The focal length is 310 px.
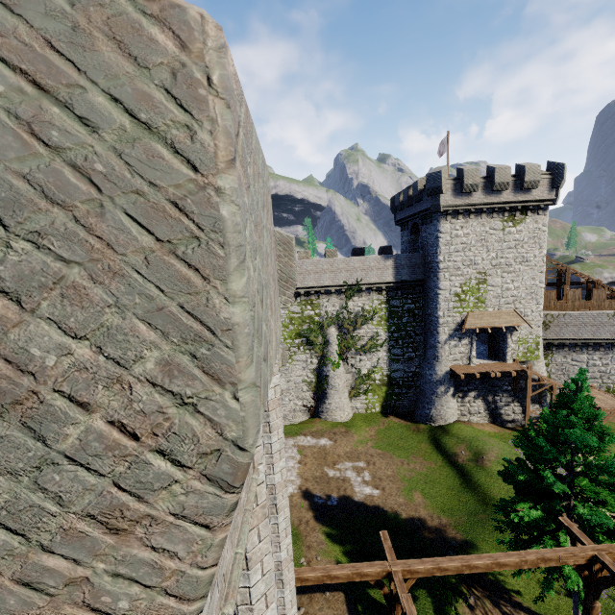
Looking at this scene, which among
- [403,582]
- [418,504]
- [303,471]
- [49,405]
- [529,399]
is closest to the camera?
[49,405]

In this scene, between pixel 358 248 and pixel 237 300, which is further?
pixel 358 248

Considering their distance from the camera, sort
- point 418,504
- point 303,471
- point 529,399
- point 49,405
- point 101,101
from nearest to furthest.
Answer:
point 101,101 < point 49,405 < point 418,504 < point 303,471 < point 529,399

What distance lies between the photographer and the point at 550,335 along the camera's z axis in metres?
30.3

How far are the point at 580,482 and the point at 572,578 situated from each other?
3.44 metres

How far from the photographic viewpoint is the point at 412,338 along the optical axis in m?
31.2

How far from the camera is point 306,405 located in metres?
31.6

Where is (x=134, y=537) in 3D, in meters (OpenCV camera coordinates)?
(-0.53, 0.71, 0.94)

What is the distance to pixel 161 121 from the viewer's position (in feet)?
2.55

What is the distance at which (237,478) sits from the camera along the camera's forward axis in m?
0.94

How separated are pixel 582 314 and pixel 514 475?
23845 millimetres

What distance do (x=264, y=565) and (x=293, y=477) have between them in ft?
70.9

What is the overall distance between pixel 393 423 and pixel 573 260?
7996 centimetres

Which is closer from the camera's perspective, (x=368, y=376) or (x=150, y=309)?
(x=150, y=309)

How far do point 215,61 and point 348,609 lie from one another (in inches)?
785

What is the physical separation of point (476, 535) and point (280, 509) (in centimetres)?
1708

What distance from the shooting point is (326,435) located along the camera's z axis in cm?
2820

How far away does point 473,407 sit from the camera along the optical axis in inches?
1148

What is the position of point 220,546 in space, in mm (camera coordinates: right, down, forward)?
(-279, 767, 987)

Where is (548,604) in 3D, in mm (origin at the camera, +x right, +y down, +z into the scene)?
(11021, 13616, 14078)

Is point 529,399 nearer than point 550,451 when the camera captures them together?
No

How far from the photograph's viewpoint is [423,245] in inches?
1172

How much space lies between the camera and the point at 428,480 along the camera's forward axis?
2303 cm
